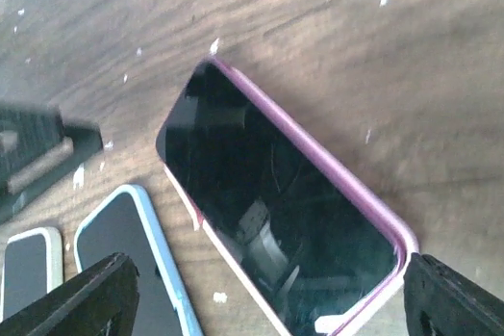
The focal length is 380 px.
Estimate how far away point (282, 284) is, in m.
0.175
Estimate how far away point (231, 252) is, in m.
0.193
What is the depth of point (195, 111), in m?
0.214
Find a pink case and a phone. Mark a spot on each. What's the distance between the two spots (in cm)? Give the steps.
Pink case: pixel (374, 209), depth ≈ 16.3 cm
Phone: pixel (318, 251), depth ≈ 16.6 cm
Offset across the image ≈ 3.1 cm
Depth offset = 16.6 − 16.3 = 0.3 cm
Distance = √(offset across the image² + depth offset²) = √(3.1² + 0.3²) = 3.1 cm
